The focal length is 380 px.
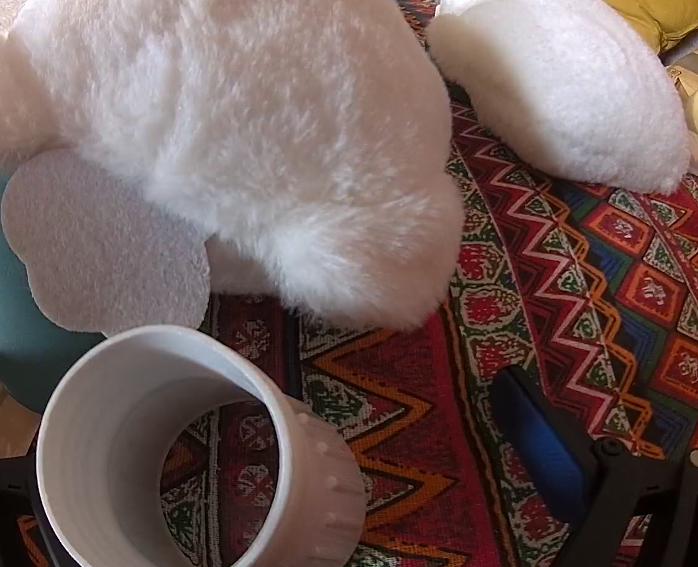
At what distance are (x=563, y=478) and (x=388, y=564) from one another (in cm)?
5.3

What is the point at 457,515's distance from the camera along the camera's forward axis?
0.091 metres

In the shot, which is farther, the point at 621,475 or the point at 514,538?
the point at 514,538

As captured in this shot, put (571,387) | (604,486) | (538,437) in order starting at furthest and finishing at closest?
1. (571,387)
2. (538,437)
3. (604,486)

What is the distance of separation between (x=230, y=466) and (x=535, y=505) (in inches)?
3.73

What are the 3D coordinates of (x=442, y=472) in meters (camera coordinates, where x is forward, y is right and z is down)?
(0.101, 0.028, 0.057)

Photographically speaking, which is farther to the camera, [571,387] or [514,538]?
[571,387]

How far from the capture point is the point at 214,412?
11.6cm

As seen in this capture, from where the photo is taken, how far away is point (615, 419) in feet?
0.331

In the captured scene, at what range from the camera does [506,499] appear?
0.092m

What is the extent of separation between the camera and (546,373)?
116 mm

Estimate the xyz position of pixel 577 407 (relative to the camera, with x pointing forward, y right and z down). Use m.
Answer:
(0.106, 0.077, 0.043)

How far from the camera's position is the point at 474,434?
107 millimetres

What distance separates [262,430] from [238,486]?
0.020 metres

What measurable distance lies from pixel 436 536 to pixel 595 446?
50 millimetres

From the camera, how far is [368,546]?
0.289 ft

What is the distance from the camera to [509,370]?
0.102 m
